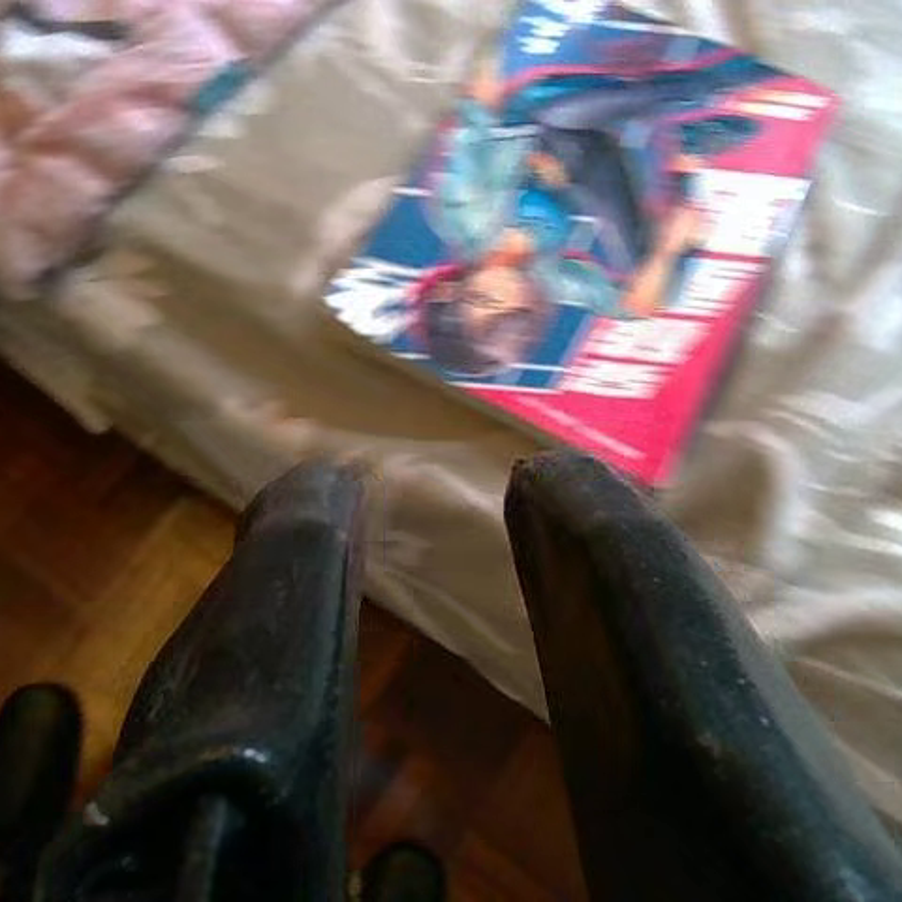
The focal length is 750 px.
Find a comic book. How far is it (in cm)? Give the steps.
Position in the image: (600, 228)
Edge pixels: (437, 136), (757, 295)
Apparent span = √((757 − 437)² + (295 − 136)²) = 357 px
Physical span ≈ 14.9 cm
Depth = focal length × physical span ÷ apparent span = 750 × 14.9 ÷ 357 = 31.3 cm
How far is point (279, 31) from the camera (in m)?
0.33
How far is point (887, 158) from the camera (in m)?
0.34
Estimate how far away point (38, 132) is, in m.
0.31
